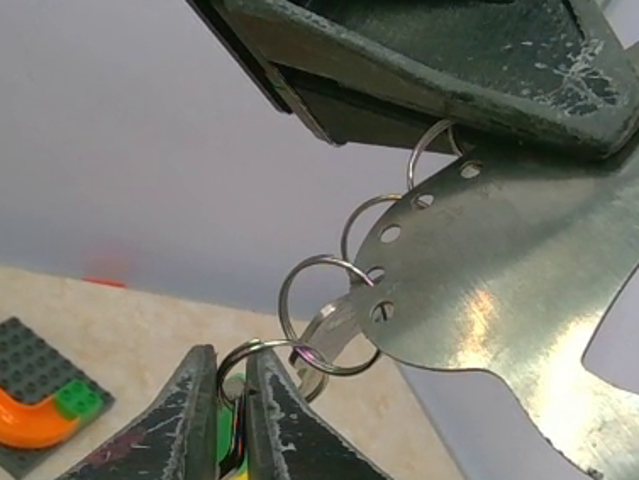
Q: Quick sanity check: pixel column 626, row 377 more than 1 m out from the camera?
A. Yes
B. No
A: B
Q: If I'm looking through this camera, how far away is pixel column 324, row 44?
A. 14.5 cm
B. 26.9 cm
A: A
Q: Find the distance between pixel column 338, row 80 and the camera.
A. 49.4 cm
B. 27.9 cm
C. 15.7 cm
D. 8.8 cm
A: C
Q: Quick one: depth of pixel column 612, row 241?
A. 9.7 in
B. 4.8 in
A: B
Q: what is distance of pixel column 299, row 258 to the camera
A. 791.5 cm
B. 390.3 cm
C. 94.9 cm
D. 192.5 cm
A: C
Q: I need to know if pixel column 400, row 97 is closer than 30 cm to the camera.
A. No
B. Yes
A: B
